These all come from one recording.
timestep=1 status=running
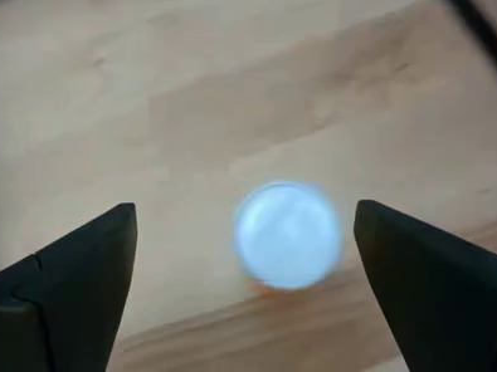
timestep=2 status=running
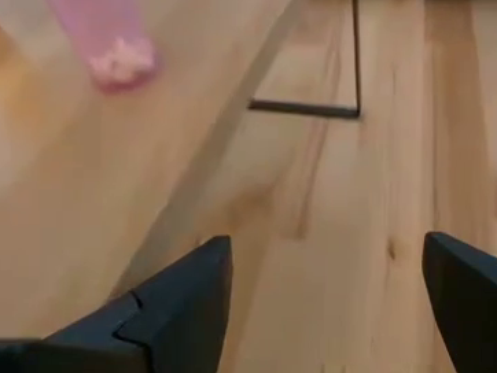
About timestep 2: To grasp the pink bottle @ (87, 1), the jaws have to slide left.
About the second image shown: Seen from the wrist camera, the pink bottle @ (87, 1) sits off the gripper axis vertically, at two inches up.
